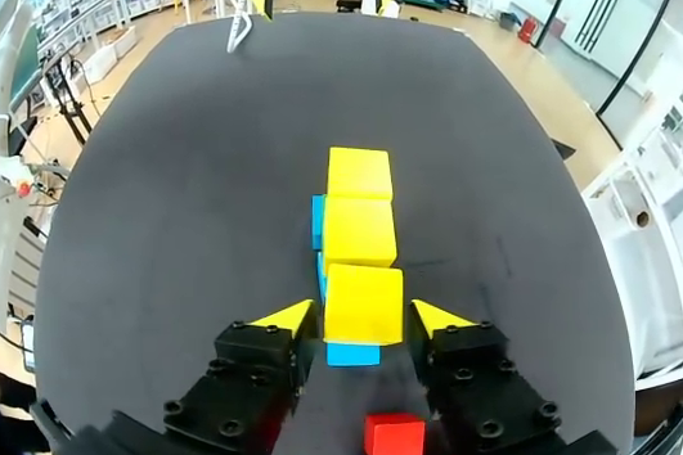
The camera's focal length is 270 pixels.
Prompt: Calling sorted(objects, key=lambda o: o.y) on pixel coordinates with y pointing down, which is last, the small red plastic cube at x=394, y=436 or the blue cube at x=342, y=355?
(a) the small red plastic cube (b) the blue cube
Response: (a) the small red plastic cube

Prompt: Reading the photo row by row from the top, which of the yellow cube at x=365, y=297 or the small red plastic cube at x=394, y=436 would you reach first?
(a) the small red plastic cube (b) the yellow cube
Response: (b) the yellow cube

